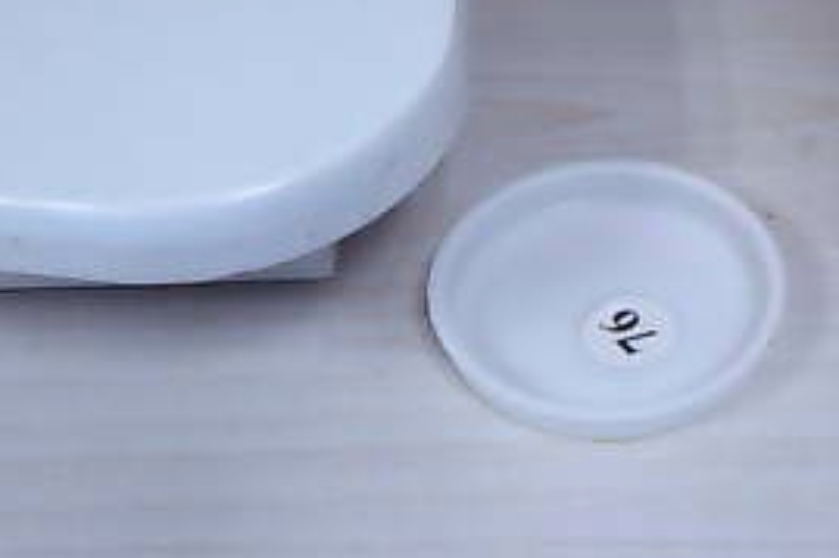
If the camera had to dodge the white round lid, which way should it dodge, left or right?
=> Left.
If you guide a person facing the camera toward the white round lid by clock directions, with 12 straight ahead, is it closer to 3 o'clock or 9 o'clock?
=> 9 o'clock.
